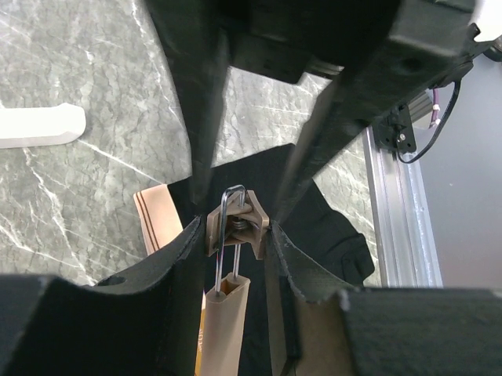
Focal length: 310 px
Query: left or right for the black fabric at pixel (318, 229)
Return JSON.
Result: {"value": "right"}
Query: How far should I advance the hand so its fingertips are level with the black fabric (m)? Return JSON.
Result: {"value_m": 0.108}
